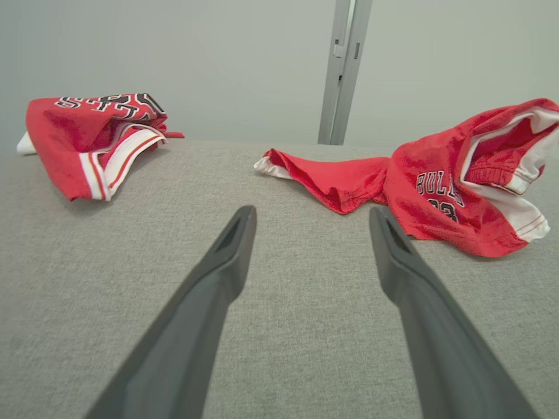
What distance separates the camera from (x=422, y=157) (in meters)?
0.29

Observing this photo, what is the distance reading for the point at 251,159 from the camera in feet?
1.30

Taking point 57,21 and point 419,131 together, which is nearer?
point 57,21

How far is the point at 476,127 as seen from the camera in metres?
0.25

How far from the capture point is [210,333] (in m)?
0.07

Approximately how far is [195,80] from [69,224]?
51.9cm

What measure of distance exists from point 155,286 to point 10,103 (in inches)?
30.55

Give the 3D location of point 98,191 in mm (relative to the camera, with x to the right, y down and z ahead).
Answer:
(-168, -18, 278)

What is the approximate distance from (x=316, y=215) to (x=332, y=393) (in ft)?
0.52

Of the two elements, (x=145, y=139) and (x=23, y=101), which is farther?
(x=23, y=101)

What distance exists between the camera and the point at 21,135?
2.401ft

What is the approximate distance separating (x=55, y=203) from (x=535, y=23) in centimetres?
102.0

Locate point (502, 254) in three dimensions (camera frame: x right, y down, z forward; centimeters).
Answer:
(20.9, 4.3, 24.9)

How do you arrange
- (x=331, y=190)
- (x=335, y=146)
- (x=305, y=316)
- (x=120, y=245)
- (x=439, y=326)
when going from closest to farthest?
(x=439, y=326) → (x=305, y=316) → (x=120, y=245) → (x=331, y=190) → (x=335, y=146)

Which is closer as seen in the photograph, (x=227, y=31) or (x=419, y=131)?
(x=227, y=31)

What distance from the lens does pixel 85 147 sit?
32.5 centimetres

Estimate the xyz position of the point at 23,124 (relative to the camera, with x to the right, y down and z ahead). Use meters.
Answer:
(-0.622, -0.208, 0.717)

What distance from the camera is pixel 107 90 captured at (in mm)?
683

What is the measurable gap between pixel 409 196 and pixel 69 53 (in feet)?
2.50

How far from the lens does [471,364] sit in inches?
2.12

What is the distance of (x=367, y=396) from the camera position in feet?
0.55

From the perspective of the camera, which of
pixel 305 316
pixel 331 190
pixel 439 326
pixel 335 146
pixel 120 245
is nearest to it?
pixel 439 326

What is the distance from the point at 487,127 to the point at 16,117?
958 millimetres
